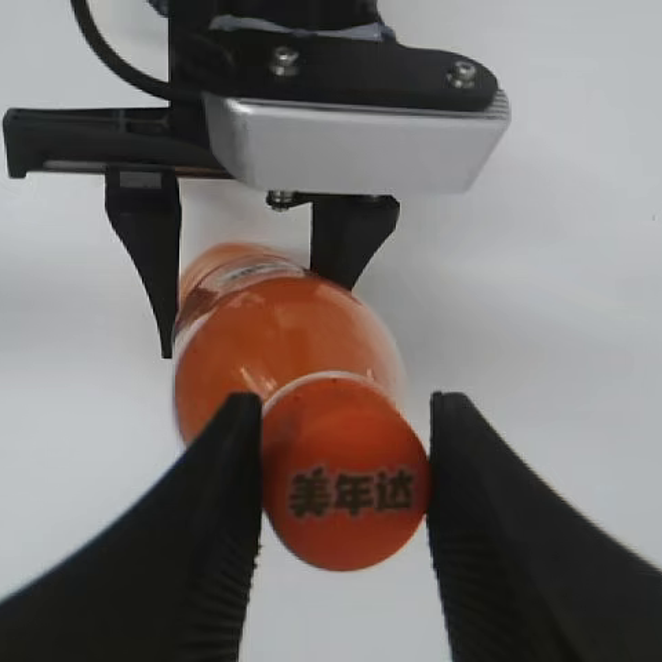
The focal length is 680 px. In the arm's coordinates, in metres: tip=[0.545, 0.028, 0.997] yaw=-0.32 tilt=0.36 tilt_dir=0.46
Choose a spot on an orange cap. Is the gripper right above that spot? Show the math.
Orange cap: at (345, 488)
Where the gripper would land: (348, 447)
Offset right in the image ≈ -0.003 m
Offset up in the image ≈ -0.002 m
Image right, in the arm's axes = (cos(yaw), sin(yaw)) = (cos(-0.32), sin(-0.32)) = (0.949, -0.315)
Image up, in the arm's axes = (-sin(yaw), cos(yaw)) = (0.315, 0.949)
Move = offset right × image right + offset up × image up = -0.003 × (0.949, -0.315) + (-0.002) × (0.315, 0.949) = (-0.003, -0.001) m
Goal = tip + move = (0.545, 0.028) + (-0.003, -0.001) = (0.542, 0.027) m
Distance to move = √((-0.003)² + (-0.001)²) = 0.003 m
Lined up (within 0.02 m)? 0.003 < 0.02, so yes
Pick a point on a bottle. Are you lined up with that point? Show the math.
Bottle: at (272, 338)
Where the gripper would land: (348, 447)
Offset right in the image ≈ -0.007 m
Offset up in the image ≈ 0.012 m
Image right, in the arm's axes = (cos(yaw), sin(yaw)) = (cos(-0.32), sin(-0.32)) = (0.949, -0.315)
Image up, in the arm's axes = (-sin(yaw), cos(yaw)) = (0.315, 0.949)
Move = offset right × image right + offset up × image up = -0.007 × (0.949, -0.315) + 0.012 × (0.315, 0.949) = (-0.003, 0.014) m
Goal = tip + move = (0.545, 0.028) + (-0.003, 0.014) = (0.542, 0.042) m
Distance to move = √((-0.003)² + 0.014²) = 0.014 m
Lined up (within 0.02 m)? 0.014 < 0.02, so yes
